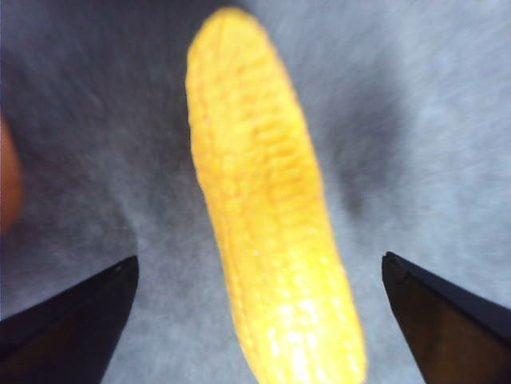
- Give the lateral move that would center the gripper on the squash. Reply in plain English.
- The arm's lateral step to align the jaws with the squash is 0.2 centimetres right.
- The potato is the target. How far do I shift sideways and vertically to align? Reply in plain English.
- The alignment correction needed for the potato in the tool frame is 7.0 centimetres left and 4.1 centimetres up.
